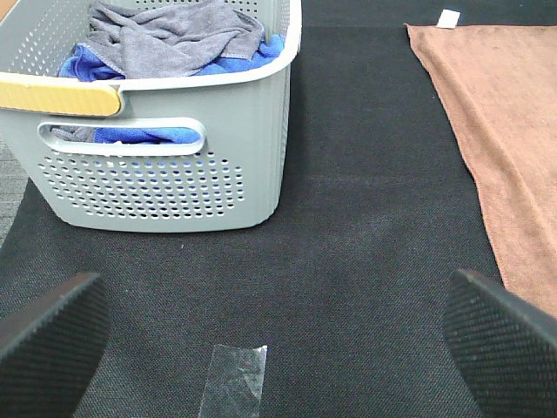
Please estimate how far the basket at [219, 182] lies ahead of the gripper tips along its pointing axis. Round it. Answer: 24 cm
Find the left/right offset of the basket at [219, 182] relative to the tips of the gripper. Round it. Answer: 5 cm to the left
